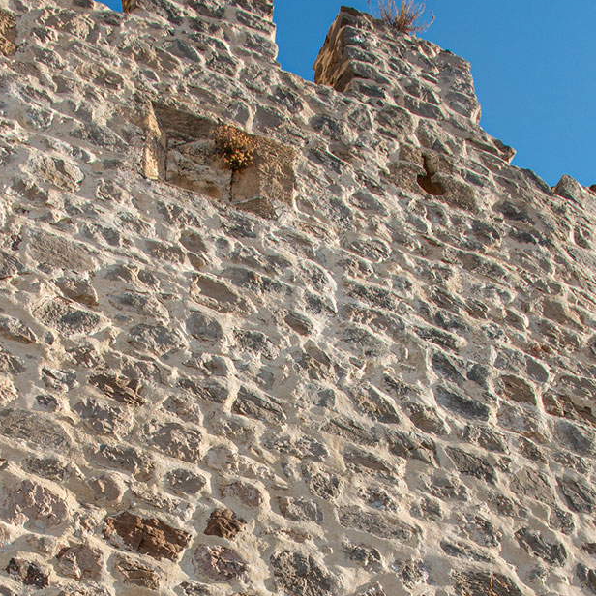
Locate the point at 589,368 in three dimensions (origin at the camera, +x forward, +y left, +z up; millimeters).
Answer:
(5319, -1319, -318)

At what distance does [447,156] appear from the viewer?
19.0 feet

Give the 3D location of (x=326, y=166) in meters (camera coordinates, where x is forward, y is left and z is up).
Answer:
(5.23, -0.13, 0.59)

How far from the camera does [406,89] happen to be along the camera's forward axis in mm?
5953

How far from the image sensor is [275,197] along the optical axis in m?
4.89

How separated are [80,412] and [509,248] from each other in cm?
263

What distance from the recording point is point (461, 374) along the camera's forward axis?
4.79 meters

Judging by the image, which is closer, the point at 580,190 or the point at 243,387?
the point at 243,387

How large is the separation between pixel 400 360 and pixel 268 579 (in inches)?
51.1

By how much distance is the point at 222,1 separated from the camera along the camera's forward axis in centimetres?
554

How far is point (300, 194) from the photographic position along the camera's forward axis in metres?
5.00

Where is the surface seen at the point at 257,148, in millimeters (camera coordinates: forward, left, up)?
(5004, 175, 648)

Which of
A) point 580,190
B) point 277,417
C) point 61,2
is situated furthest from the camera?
point 580,190

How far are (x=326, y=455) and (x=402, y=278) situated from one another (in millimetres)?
1142

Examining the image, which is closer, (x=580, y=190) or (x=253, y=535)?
(x=253, y=535)

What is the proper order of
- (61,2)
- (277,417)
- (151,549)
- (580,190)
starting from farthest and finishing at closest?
(580,190) > (61,2) > (277,417) > (151,549)

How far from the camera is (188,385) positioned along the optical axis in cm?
395

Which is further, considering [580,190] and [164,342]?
[580,190]

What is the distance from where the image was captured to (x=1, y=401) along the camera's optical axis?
138 inches

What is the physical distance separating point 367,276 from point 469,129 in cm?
152

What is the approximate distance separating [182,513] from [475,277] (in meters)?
2.17

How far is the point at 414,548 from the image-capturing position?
13.3 feet

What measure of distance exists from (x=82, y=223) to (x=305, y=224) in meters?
1.08
